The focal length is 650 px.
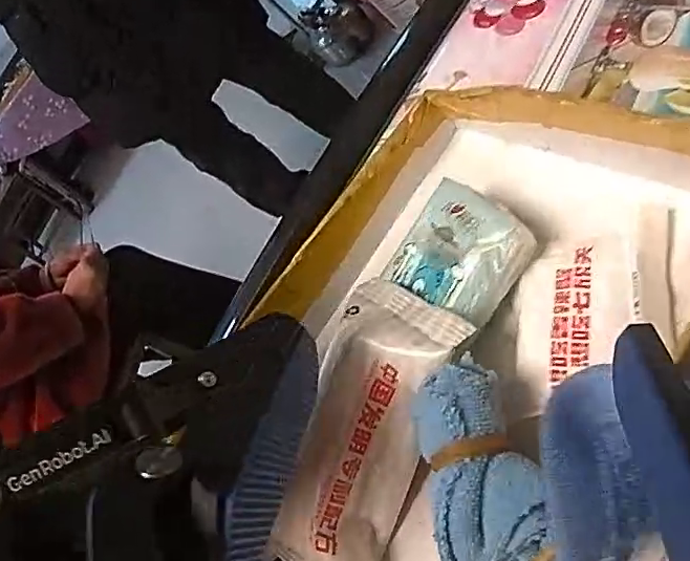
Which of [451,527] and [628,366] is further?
[451,527]

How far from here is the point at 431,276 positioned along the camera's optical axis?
252 mm

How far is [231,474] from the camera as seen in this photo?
9.2 cm

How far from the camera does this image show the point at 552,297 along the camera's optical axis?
22.6cm

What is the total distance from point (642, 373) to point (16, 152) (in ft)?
11.856

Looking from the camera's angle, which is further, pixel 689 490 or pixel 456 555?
pixel 456 555

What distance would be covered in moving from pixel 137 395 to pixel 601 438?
121 mm

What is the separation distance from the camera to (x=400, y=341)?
0.232 meters

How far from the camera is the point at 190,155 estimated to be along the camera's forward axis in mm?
1425

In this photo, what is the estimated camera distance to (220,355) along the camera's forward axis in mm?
204

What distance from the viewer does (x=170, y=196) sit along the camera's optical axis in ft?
8.779

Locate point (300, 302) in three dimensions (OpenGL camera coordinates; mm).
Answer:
(-22, -11, -312)

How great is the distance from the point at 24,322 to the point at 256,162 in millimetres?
741

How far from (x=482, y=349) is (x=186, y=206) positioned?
2.367 meters

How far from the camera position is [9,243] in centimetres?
349.9

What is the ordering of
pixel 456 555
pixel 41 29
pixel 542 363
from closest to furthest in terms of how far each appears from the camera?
pixel 456 555 < pixel 542 363 < pixel 41 29

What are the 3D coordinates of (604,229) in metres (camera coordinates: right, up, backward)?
(0.097, 0.018, -0.228)

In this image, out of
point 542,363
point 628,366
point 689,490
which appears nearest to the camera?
point 689,490

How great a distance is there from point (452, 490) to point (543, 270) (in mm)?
93

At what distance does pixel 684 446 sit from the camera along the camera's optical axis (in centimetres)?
8.5

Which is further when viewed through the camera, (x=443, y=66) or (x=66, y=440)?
(x=443, y=66)

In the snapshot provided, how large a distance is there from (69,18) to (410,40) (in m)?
0.928

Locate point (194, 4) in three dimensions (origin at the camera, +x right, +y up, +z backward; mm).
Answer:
(-308, 515, -1150)
